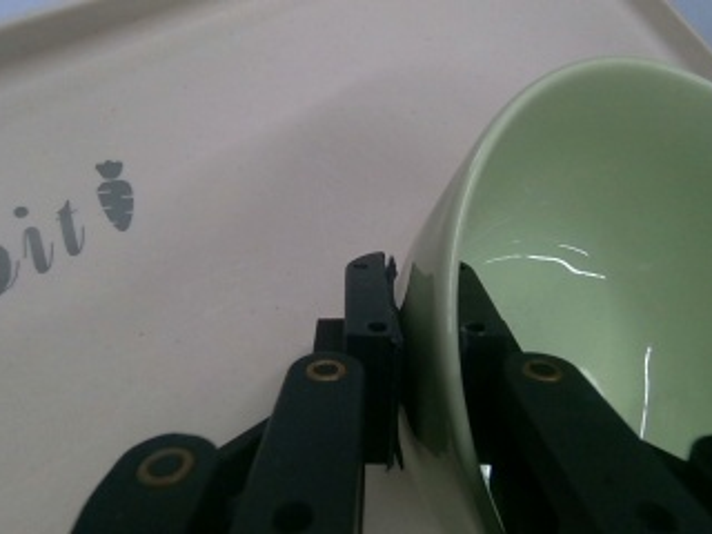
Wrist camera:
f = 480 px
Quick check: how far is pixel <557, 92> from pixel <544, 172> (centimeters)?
~2.6 centimeters
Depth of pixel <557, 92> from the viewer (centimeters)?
~8.6 centimeters
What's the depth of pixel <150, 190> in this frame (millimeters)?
~127 millimeters
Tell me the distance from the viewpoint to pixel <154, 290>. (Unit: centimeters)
~11.9 centimeters
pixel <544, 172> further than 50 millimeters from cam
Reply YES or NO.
YES
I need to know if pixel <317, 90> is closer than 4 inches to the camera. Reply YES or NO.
NO
